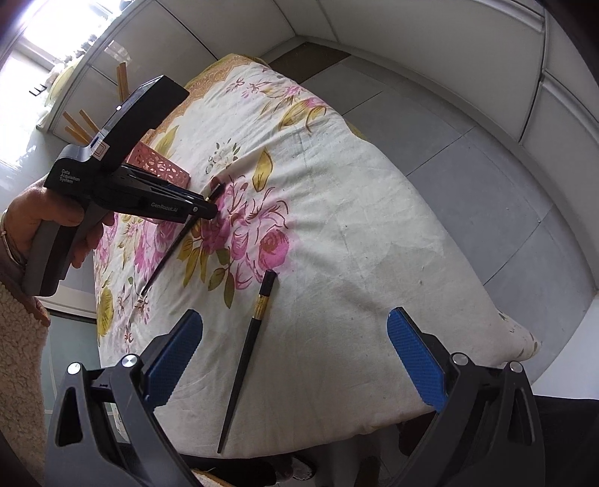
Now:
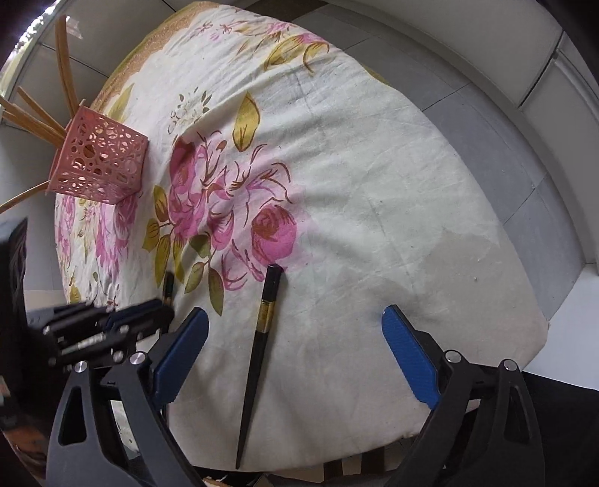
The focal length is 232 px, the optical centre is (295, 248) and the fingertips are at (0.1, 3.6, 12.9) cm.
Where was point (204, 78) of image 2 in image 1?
[235, 132]
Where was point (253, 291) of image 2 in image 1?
[255, 290]
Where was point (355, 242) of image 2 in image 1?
[326, 255]
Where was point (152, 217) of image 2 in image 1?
[188, 235]
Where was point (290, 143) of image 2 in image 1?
[290, 187]
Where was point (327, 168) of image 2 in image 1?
[313, 203]
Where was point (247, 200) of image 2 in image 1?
[258, 226]
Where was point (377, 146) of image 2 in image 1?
[348, 187]
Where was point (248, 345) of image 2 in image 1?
[245, 331]
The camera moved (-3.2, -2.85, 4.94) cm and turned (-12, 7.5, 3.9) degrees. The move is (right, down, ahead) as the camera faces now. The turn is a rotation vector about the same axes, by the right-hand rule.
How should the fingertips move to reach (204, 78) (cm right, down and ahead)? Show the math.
In image 1: (235, 132)
Lens distortion: too large to triangulate
Estimated depth ≈ 17.9 cm
Right of the camera ≈ -9.4 cm
Down from the camera ≈ -17.6 cm
Offset = (right, down, depth) - fingertips = (-9.4, -17.6, 17.9) - (0.1, 3.6, 12.9) = (-9.5, -21.2, 5.0) cm
Between the fingers? no
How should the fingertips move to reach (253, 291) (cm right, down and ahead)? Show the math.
In image 1: (255, 290)
Lens distortion: small
Without the rotation = (255, 290) rotated by (12, -7.5, -3.9) degrees = (225, 245)
Disparity in y = 245 - 291 = -46 px
Pixels from centre = 245 - 248 = -3 px
Depth = (focal length × move down - pixels from centre × move ahead) / disparity = (232 × (-2.85) - (-3) × 4.94) / (-46) = (-661.2 - (-14.82)) / (-46) = -646.38 / (-46) = 14.1 cm
Right of the camera = (x - centre x) × depth / focal length = (253 - 295) × 14.1 / 232 = -2.6 cm
Down from the camera = (y - centre y) × depth / focal length = (291 - 248) × 14.1 / 232 = 2.6 cm
Offset = (right, down, depth) - fingertips = (-2.6, 2.6, 14.1) - (0.1, 3.6, 12.9) = (-2.7, -1.0, 1.2) cm
Between the fingers? maybe
